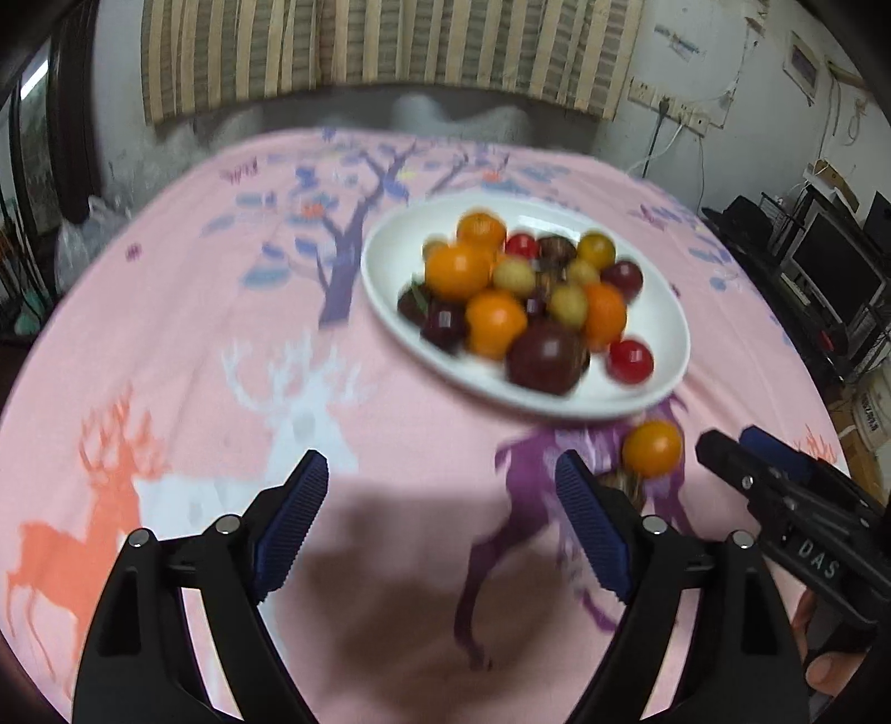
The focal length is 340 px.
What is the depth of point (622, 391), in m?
0.198
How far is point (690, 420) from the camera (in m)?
0.201
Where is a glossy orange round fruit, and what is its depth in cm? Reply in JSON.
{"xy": [496, 318], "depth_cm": 18.6}
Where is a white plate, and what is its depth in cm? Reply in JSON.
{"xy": [391, 257], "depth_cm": 24.9}
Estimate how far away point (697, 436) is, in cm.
19.4
